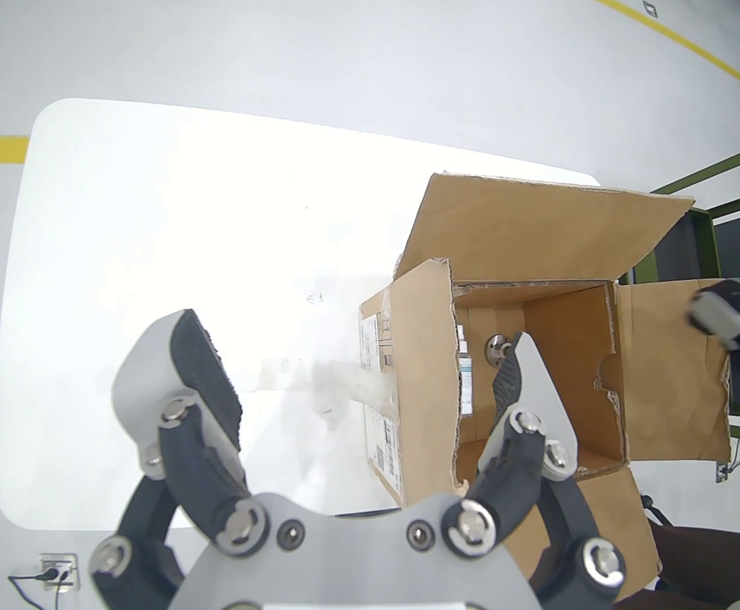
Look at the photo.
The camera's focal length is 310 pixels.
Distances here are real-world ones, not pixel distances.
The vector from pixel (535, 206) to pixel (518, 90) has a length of 1580 millimetres.
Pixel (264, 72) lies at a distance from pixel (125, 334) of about 1165 millimetres.
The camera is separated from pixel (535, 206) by 269 millimetres.
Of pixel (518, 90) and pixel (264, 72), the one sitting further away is pixel (518, 90).
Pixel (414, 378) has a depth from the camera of 243 millimetres.
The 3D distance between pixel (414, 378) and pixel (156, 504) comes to 193 millimetres.
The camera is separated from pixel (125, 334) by 380 millimetres.
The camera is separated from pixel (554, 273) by 355 millimetres.
